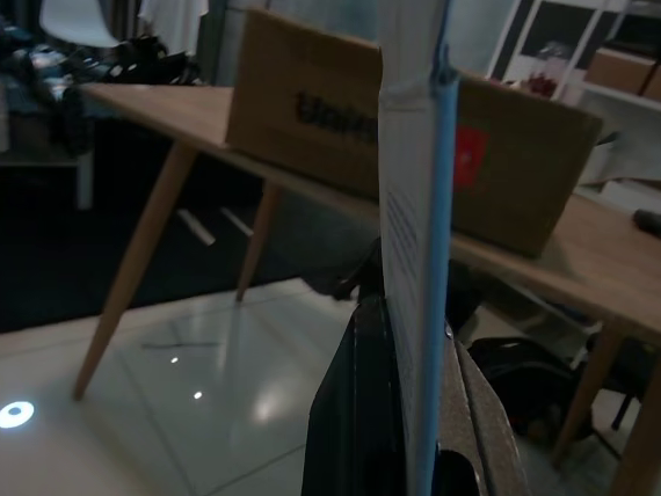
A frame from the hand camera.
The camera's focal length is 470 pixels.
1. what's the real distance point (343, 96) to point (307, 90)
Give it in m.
Approx. 0.05m.
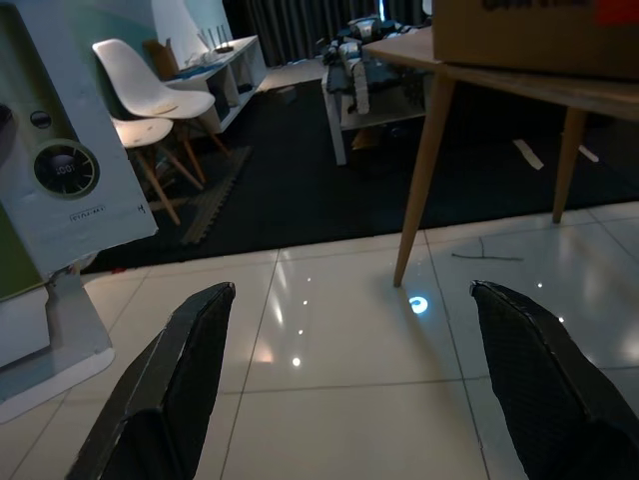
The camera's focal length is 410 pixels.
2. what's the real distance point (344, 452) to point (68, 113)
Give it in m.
Approx. 0.78m.
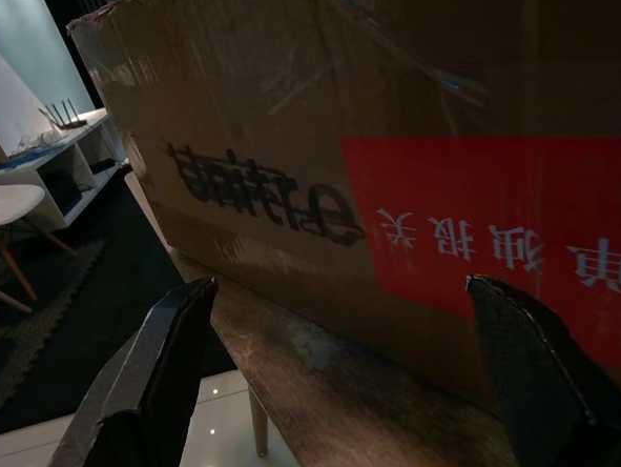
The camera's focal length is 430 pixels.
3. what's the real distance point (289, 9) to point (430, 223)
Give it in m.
Approx. 0.09m.
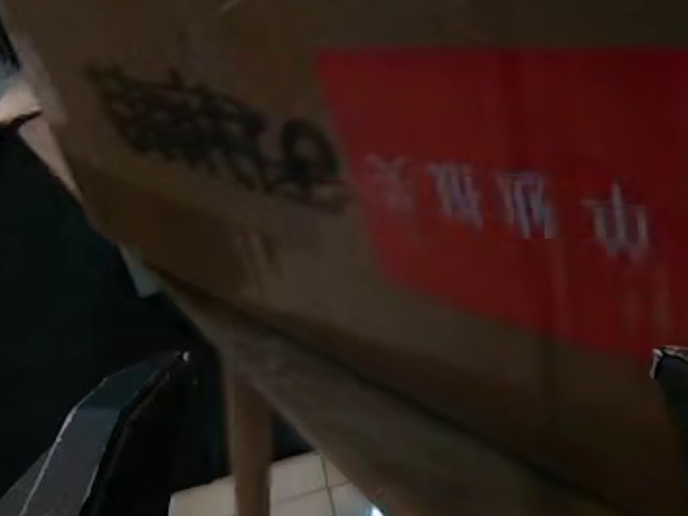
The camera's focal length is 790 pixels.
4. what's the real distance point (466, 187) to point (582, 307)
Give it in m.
Approx. 0.04m.
